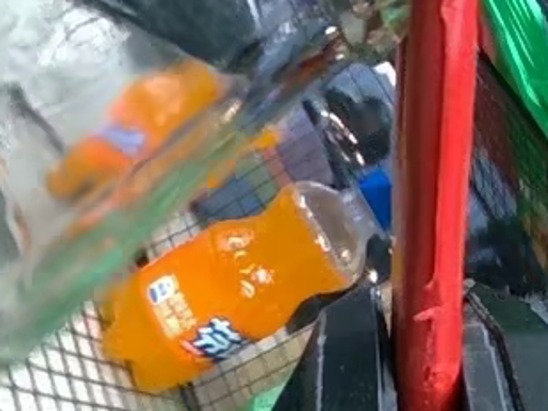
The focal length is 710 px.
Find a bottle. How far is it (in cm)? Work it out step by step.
Pixel: (233, 284)
Opposite edges: (112, 357), (365, 205)
Span in pixels = √((365 − 112)² + (357 − 205)²) = 295 px
True span ≈ 14.1 cm
Distance from the camera = focal length × true span ÷ span in pixels = 710 × 14.1 ÷ 295 = 33.9 cm
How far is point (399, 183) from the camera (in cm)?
6.6
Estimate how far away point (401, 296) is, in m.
0.068
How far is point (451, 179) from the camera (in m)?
0.064
